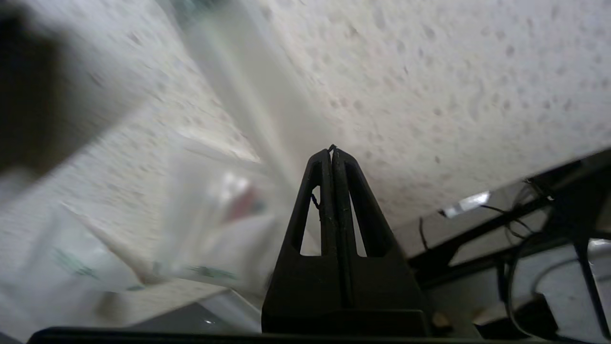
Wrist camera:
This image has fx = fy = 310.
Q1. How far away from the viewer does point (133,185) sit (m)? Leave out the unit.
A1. 0.165

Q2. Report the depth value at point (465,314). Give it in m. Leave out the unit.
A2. 0.242

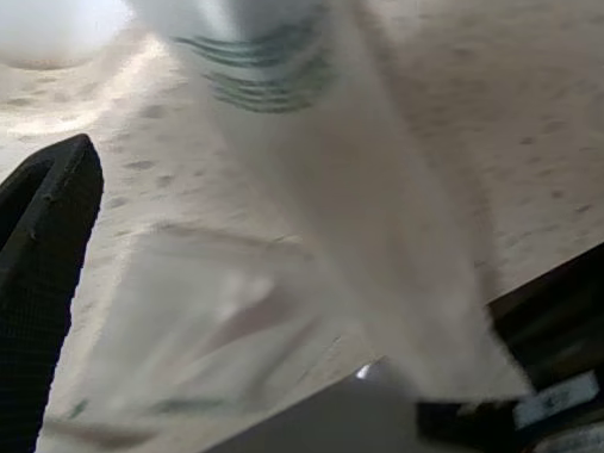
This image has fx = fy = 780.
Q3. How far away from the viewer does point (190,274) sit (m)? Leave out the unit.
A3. 0.196

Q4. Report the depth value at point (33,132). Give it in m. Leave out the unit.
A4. 0.155

